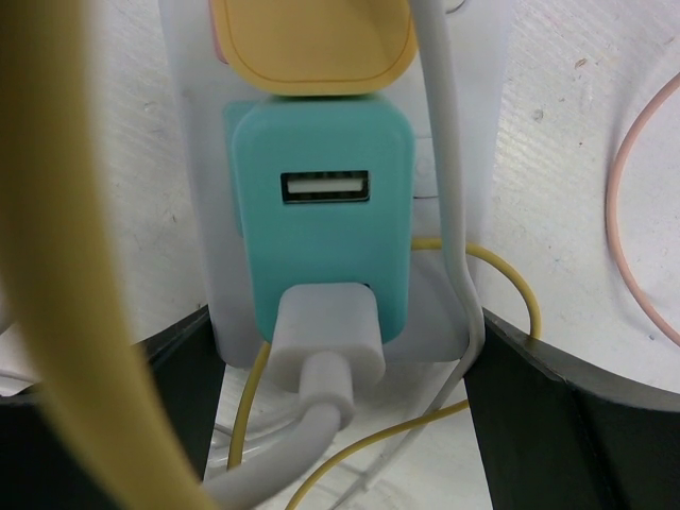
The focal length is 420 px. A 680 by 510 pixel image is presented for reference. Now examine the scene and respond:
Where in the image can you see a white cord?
(446, 159)

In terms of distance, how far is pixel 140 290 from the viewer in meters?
0.14

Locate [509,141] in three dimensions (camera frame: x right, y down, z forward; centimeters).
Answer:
(4.8, -3.6, 12.4)

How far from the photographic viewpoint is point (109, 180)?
0.12 m

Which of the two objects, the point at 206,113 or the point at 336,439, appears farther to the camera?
the point at 336,439

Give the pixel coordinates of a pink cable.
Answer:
[612,213]

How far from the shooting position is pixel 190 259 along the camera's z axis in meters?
0.13

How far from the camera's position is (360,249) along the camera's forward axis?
0.10 metres

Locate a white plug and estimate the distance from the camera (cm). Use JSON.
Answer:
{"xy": [324, 340], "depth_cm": 8.2}

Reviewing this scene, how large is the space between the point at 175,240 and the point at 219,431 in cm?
7.8

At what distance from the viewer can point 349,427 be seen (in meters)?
0.16

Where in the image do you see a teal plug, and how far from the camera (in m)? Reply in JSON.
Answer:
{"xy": [320, 244], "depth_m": 0.094}

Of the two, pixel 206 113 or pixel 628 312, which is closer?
pixel 206 113

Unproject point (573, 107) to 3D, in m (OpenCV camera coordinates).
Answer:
(0.066, -0.045, 0.121)

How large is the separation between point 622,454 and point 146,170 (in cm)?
12.9

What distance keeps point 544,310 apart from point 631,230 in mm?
38

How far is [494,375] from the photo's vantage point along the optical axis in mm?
112

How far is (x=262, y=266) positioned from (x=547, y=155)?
0.09 metres

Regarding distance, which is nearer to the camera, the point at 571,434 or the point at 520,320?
the point at 571,434

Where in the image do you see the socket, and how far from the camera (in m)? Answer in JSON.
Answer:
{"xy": [203, 159], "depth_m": 0.102}

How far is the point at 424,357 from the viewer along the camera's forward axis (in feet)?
0.41

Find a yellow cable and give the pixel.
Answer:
[64,213]

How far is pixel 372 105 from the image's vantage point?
0.280 ft
